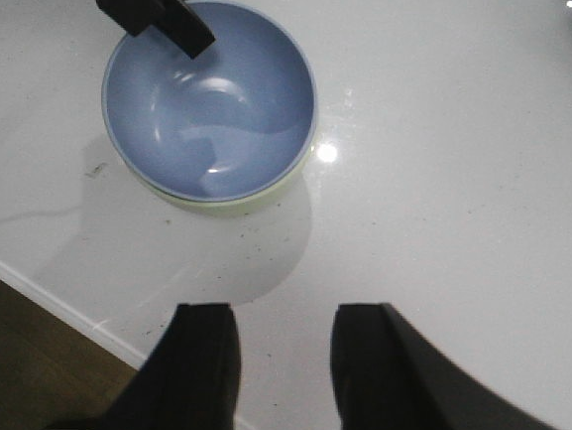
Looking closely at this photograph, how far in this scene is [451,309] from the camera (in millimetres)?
327

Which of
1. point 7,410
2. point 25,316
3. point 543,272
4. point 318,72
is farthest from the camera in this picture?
point 25,316

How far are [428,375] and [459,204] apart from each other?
11.65 inches

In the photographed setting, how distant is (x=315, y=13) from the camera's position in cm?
44.6

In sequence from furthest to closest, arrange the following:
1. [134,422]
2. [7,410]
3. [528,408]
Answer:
[7,410] > [528,408] > [134,422]

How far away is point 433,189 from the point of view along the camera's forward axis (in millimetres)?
365

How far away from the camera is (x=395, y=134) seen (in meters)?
0.39

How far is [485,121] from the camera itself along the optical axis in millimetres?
390

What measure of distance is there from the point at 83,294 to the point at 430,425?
0.30 metres

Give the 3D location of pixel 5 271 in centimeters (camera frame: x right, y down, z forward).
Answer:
(-19.8, 4.0, 34.3)

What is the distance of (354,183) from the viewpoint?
0.37 meters

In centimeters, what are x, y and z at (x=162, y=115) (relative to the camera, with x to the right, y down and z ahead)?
(-9.0, -7.2, 35.3)

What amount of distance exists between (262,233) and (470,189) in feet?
0.51

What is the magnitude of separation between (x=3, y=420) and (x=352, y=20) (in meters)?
0.97

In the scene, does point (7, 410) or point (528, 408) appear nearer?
point (528, 408)

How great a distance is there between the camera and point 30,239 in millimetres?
351

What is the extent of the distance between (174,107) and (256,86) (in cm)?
6.2

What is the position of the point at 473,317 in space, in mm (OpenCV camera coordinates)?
(122, 66, 325)

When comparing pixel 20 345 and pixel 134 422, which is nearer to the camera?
pixel 134 422

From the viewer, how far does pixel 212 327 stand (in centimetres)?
10.1

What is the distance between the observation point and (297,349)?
31.6 centimetres

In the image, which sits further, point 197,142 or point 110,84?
point 197,142

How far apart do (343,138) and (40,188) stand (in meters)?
0.24
